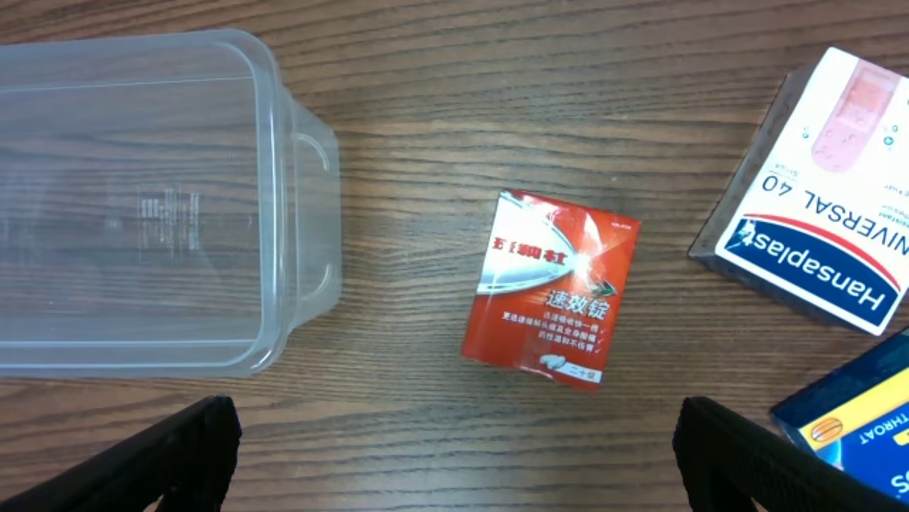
grip width for the red packet (cm): 6.7
the container at pixel (172,196) range from camera (cm): 28.6
